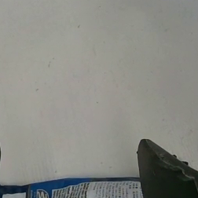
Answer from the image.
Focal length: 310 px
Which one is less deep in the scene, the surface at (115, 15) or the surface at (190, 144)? surface at (190, 144)
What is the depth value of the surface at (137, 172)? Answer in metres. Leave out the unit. 0.311
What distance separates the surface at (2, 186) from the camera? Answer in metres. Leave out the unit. 0.318
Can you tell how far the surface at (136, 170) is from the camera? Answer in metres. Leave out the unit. 0.312
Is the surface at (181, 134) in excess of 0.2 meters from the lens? Yes
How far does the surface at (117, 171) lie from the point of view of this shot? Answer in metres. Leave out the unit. 0.315
